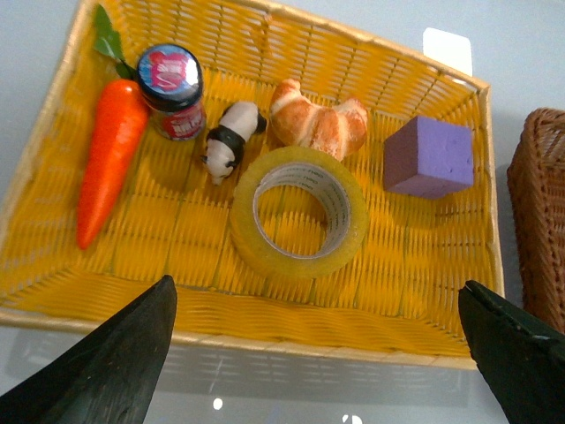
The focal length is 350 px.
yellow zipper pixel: not in view
3D distance between the spot at (180, 334) and the tape at (300, 213): 15.7cm
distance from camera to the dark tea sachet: not in the image
camera proximity the spot at (114, 117) vs the spot at (538, 242): the spot at (114, 117)
3D distance between the spot at (312, 48) and the small jar at (173, 93): 15.5cm
